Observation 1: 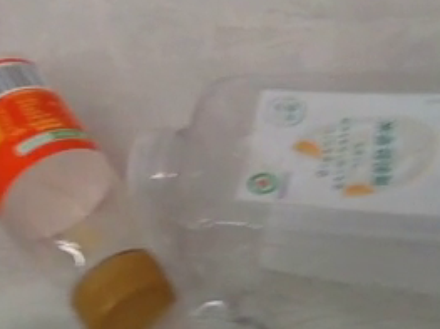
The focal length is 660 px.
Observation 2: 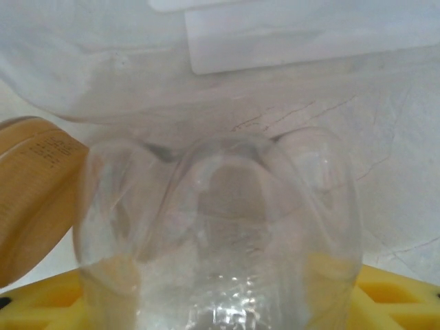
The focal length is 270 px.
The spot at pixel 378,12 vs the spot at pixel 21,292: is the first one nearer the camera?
no
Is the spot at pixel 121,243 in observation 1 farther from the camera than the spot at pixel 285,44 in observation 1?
no
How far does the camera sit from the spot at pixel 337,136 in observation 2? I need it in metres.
0.094 m
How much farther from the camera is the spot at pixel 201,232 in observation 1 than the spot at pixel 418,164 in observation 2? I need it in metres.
0.178 m
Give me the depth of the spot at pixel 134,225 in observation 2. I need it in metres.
0.085 m
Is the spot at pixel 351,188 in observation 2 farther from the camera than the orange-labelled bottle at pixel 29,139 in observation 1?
no
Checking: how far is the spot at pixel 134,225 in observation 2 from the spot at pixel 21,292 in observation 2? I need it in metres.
0.032 m
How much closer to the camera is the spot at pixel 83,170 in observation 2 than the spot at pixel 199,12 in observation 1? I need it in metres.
0.337 m
